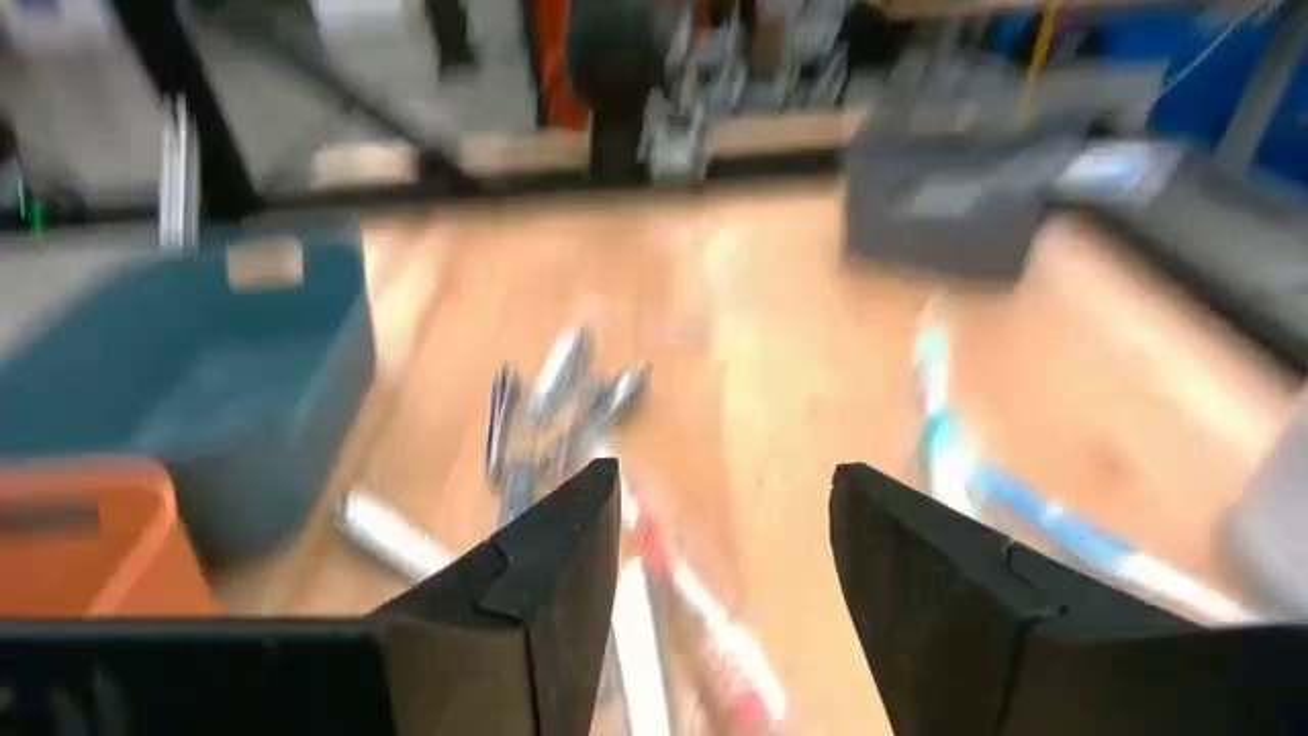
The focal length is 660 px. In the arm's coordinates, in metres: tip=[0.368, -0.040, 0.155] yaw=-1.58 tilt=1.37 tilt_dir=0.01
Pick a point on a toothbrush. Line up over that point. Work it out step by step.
Toothbrush: pixel (969, 483)
Spot straight below the gripper: below the image
Gap right in the image ≈ 0.123 m
Gap up in the image ≈ 0.148 m
Image right, in the arm's axes = (cos(yaw), sin(yaw)) = (cos(-1.58), sin(-1.58)) = (-0.009, -1.000)
Image up, in the arm's axes = (-sin(yaw), cos(yaw)) = (1.000, -0.009)
Move = gap right × image right + gap up × image up = 0.123 × (-0.009, -1.000) + 0.148 × (1.000, -0.009) = (0.147, -0.124) m
Target = tip + move = (0.368, -0.040) + (0.147, -0.124) = (0.515, -0.164) m
Distance to move = √(0.147² + (-0.124)²) = 0.192 m
Already lined up (within 0.02 m)? 0.192 ≥ 0.02, so no
